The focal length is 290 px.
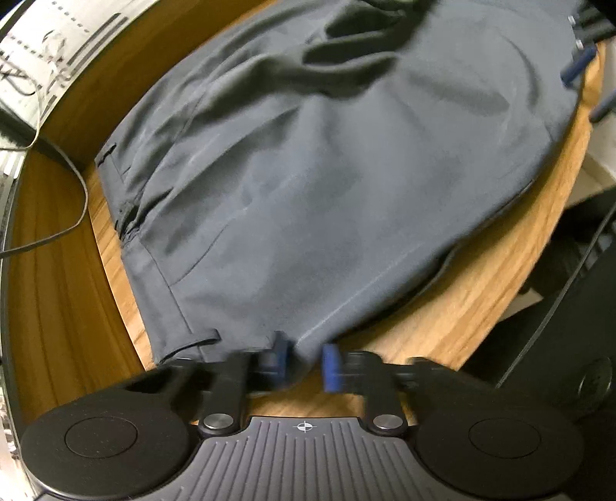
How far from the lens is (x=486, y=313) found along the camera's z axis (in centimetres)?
13.6

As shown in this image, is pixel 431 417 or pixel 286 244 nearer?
pixel 431 417

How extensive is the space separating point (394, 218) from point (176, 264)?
159 mm

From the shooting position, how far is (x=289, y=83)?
0.206m

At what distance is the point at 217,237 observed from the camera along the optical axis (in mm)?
195

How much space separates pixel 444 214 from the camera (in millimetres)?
151

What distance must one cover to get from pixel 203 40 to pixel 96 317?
0.496 m

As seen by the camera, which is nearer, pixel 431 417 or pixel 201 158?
pixel 431 417

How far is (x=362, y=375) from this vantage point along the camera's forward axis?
84mm

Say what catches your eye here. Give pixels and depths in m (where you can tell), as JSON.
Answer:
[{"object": "thin cable", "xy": [86, 200]}, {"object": "wooden table", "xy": [501, 278], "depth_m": 0.138}]

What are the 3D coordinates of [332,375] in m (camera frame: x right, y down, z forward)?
(0.008, 0.040, 0.094)

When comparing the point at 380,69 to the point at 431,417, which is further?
the point at 380,69

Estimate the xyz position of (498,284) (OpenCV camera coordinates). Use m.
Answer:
(0.107, 0.014, 0.138)

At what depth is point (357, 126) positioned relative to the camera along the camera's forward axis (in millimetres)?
189

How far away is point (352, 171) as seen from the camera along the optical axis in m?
0.179

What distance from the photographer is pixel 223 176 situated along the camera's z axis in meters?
0.211

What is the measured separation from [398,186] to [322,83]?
0.113 metres

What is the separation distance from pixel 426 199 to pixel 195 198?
0.557ft
